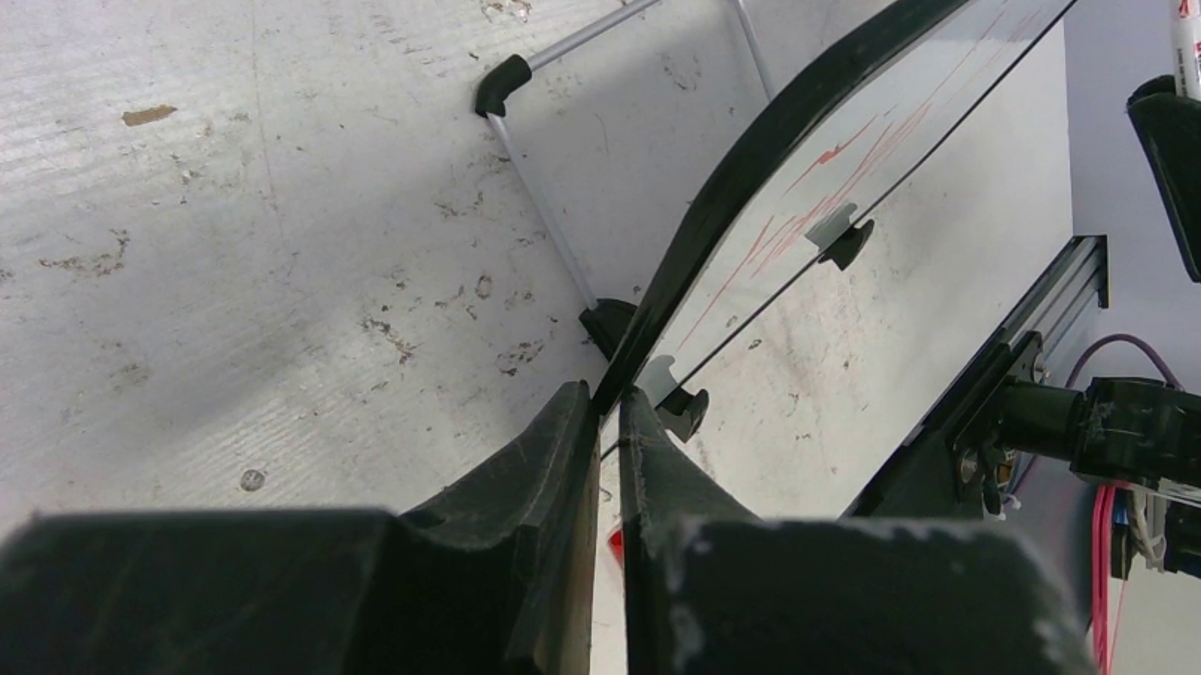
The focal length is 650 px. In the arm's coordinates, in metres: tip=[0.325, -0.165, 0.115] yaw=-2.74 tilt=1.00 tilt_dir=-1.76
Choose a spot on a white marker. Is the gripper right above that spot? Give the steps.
White marker: pixel (1191, 8)
Where the gripper would land: (420, 345)
Offset right in the picture ≈ 0.235 m
Offset up in the picture ≈ 0.127 m
Picture right, in the arm's axes = (cos(yaw), sin(yaw)) = (cos(-2.74), sin(-2.74)) = (-0.920, -0.391)
Picture up, in the arm's axes = (-sin(yaw), cos(yaw)) = (0.391, -0.920)
Move = offset right × picture right + offset up × picture up = 0.235 × (-0.920, -0.391) + 0.127 × (0.391, -0.920) = (-0.167, -0.209) m
New position = tip + move = (0.325, -0.165) + (-0.167, -0.209) = (0.158, -0.374) m
Distance to move = √((-0.167)² + (-0.209)²) = 0.268 m
Lined up (within 0.02 m)? 0.268 ≥ 0.02, so no
